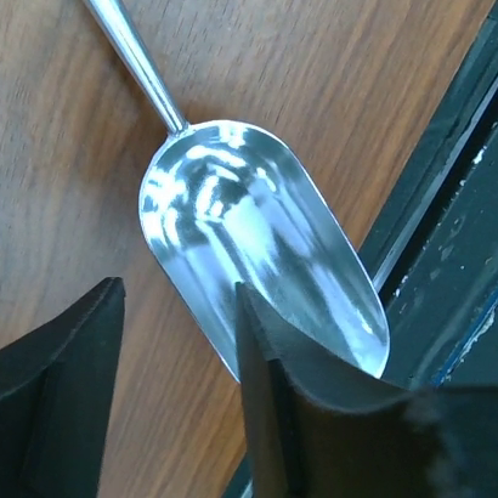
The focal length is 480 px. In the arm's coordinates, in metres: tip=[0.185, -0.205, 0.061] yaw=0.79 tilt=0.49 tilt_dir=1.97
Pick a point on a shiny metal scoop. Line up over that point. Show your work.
Shiny metal scoop: pixel (233, 211)
Spot straight below the gripper: (171, 264)
Offset right in the picture ~ 0.024 m
Offset up in the picture ~ 0.014 m
Picture right, in the arm's axes = (cos(yaw), sin(yaw)) = (cos(0.79), sin(0.79)) = (0.704, 0.710)
Picture up, in the arm's axes = (-sin(yaw), cos(yaw)) = (-0.710, 0.704)
Move = offset right * picture right + offset up * picture up = 0.024 * (0.704, 0.710) + 0.014 * (-0.710, 0.704) = (0.007, 0.027) m
Goal = tip + move = (0.185, -0.205) + (0.007, 0.027) = (0.192, -0.178) m
Distance to move = sqrt(0.007**2 + 0.027**2) = 0.028 m
Lined up already (within 0.02 m)? 0.028 >= 0.02, so no
